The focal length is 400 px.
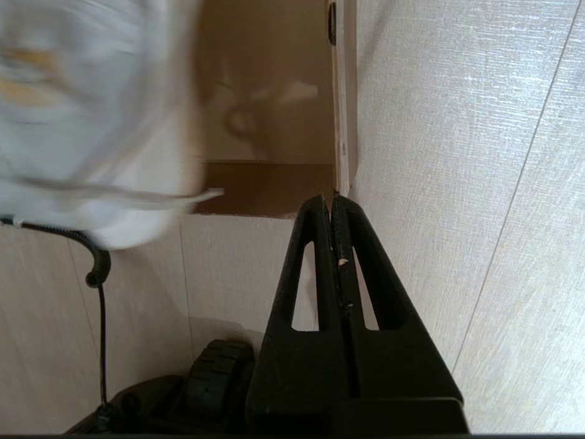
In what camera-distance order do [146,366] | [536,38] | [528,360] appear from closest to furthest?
1. [536,38]
2. [528,360]
3. [146,366]

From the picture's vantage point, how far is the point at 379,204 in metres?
0.474

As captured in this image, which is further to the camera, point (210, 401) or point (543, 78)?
point (210, 401)

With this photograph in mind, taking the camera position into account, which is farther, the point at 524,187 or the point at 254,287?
the point at 254,287

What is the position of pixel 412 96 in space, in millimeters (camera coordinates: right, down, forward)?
(123, -126, 411)

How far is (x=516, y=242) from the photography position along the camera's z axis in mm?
451

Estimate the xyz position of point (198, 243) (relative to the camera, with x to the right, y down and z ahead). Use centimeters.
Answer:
(-13.3, 3.3, 57.0)

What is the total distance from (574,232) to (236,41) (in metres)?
0.407

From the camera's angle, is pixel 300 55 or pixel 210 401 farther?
pixel 210 401

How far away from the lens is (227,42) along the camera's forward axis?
0.390m

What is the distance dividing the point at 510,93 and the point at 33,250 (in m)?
0.721

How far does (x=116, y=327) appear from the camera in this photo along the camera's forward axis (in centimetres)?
70.3

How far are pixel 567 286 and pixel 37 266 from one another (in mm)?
785

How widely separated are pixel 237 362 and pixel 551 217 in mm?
434

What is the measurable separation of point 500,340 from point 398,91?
0.344m

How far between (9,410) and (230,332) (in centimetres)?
71.2

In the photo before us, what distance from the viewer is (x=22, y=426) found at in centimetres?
95.7

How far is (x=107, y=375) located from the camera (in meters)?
0.773

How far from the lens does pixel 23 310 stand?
2.464 ft

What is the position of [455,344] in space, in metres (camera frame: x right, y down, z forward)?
(0.219, 0.167, 0.534)

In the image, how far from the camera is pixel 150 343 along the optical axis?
69.9 centimetres

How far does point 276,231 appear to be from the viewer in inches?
20.68

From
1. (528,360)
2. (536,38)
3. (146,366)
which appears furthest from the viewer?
(146,366)
